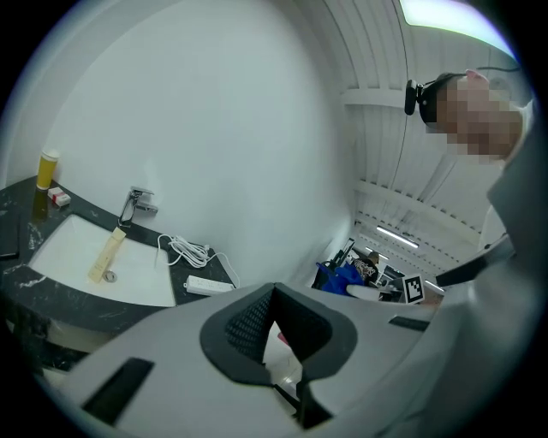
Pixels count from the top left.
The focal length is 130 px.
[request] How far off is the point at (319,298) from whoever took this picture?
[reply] ~0.08 metres
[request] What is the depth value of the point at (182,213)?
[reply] ~0.80 metres
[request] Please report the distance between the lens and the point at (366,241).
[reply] ~5.76 metres
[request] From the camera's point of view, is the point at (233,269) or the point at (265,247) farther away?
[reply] The point at (265,247)
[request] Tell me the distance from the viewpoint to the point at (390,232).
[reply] ~3.74 metres
